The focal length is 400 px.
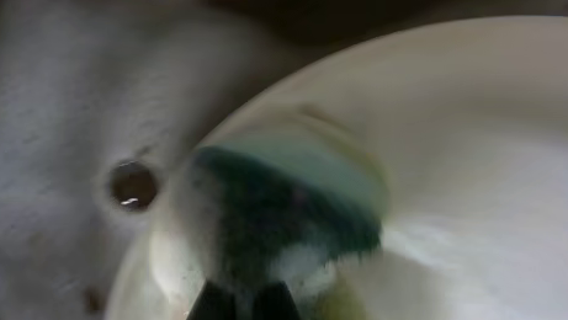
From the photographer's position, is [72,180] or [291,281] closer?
[291,281]

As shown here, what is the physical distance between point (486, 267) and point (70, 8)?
0.14 m

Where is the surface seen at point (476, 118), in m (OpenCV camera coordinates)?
(0.046, -0.010, 0.100)

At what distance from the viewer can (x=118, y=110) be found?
114 mm

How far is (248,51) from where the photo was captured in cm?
11.0

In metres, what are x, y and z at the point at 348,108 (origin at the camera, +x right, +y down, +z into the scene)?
(0.015, -0.012, 0.098)

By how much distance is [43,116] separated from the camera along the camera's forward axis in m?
0.12

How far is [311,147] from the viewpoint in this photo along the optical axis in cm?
9.6

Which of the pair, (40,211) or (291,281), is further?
(40,211)

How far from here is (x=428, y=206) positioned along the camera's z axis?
0.10 metres

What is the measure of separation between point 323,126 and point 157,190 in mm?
53

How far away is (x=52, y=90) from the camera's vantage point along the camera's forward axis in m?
0.11

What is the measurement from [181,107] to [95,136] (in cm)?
2.8

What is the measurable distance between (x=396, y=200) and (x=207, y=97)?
5.7 cm

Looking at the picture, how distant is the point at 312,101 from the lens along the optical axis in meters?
0.10

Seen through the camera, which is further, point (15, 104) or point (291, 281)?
point (15, 104)

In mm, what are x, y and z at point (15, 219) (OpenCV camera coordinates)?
(-85, 19, 120)

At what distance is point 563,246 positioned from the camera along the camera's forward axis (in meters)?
0.10

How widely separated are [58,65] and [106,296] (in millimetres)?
72

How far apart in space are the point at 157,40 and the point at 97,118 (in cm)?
3.0

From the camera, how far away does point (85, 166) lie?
117mm
